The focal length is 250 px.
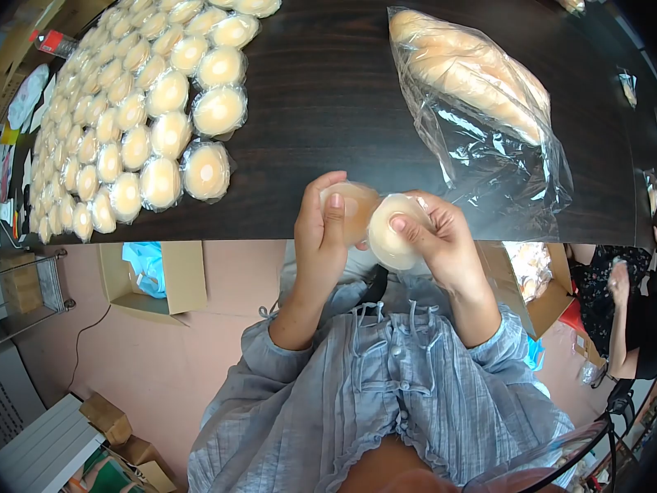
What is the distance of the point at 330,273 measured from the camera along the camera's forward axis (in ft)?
0.80

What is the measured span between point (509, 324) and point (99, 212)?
2.106 feet

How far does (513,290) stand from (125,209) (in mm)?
1024

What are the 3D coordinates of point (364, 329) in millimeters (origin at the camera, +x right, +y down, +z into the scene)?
(44, 100, 293)

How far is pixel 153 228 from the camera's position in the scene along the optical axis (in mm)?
313

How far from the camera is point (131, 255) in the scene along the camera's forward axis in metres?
1.05

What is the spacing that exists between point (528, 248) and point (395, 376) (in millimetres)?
835

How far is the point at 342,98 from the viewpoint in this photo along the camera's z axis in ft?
0.92

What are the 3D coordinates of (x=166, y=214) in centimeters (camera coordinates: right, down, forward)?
(-23.2, -4.7, 30.8)

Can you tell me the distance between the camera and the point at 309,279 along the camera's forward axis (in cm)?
24.3

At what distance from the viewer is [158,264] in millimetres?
1062

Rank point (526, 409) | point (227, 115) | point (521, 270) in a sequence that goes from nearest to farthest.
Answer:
1. point (526, 409)
2. point (227, 115)
3. point (521, 270)

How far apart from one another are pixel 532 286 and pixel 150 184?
1.15 m

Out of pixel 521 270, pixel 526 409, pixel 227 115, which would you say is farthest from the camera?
pixel 521 270

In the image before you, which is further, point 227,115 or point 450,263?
point 227,115

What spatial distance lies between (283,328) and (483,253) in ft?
2.47

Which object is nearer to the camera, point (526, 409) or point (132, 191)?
point (526, 409)

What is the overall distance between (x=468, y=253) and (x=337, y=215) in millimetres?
130

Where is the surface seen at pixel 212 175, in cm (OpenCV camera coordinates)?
(-14.2, -8.8, 28.1)

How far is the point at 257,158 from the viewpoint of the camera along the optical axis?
0.975 feet

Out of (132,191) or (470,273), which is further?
(132,191)

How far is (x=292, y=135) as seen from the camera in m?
0.29

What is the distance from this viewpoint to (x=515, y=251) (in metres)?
0.71
